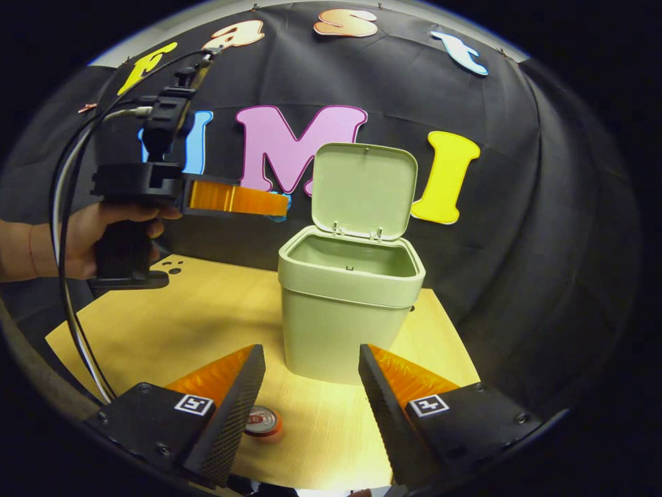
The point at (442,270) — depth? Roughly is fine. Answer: The depth is 67 cm.
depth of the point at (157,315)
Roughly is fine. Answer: About 44 cm from the camera.
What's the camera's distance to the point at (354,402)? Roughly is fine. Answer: The depth is 29 cm.
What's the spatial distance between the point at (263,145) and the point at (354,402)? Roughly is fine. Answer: Estimated: 69 cm.
